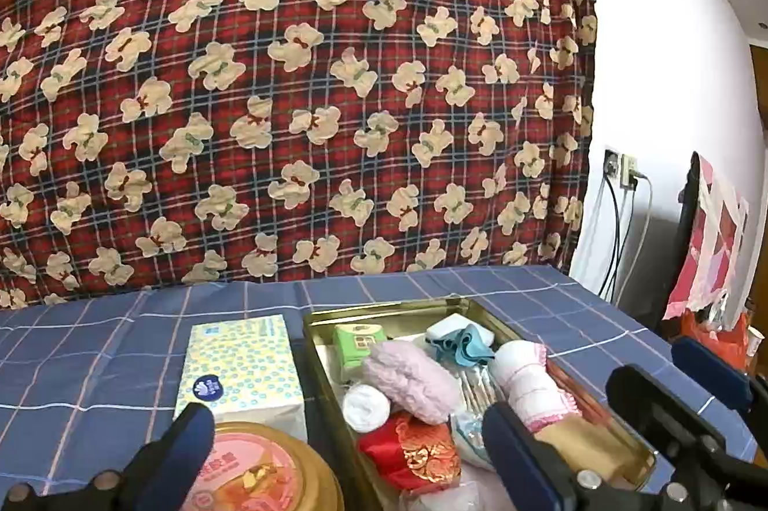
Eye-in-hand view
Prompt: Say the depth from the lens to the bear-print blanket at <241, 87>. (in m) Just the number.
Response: 0.391

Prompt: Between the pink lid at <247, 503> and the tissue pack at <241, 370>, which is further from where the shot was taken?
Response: tissue pack

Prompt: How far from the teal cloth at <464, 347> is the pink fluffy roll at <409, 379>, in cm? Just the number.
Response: 8.5

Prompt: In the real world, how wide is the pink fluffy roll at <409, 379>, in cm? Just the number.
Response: 3.9

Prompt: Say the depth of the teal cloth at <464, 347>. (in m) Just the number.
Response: 0.277

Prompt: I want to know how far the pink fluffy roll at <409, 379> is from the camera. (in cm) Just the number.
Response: 21.6

